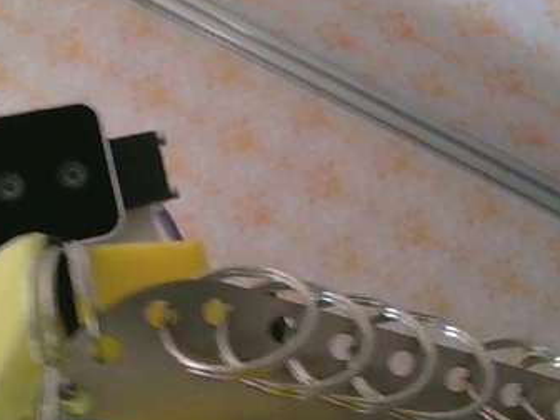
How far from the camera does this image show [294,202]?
79.6 centimetres

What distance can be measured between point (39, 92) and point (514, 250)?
0.617 m

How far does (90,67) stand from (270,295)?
0.784 metres

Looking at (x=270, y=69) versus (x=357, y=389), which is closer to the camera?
(x=357, y=389)

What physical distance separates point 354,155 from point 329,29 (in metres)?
0.157

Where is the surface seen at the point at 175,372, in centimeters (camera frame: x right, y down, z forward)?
(-1.5, 2.4, 9.5)

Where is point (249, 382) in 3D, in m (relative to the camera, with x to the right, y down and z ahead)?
(-0.005, 0.025, 0.095)

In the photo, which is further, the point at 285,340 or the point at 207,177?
the point at 207,177

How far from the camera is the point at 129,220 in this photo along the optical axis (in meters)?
0.202

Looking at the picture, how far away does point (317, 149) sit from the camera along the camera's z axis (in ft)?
2.664

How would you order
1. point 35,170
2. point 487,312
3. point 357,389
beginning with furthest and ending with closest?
1. point 487,312
2. point 35,170
3. point 357,389

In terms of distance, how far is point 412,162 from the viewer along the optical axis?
0.814 metres

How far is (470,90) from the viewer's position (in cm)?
71.3

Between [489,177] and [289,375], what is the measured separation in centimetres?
75.6

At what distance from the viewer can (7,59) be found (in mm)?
817

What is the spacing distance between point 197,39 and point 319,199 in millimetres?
256

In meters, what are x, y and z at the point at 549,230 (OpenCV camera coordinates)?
(0.332, 0.026, 0.804)

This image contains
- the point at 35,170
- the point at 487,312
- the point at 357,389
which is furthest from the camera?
the point at 487,312

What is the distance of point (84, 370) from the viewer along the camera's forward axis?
3.75 inches

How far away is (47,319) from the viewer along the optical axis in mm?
99

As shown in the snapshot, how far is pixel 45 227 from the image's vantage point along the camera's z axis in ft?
0.630

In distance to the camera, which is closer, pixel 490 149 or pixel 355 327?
pixel 355 327
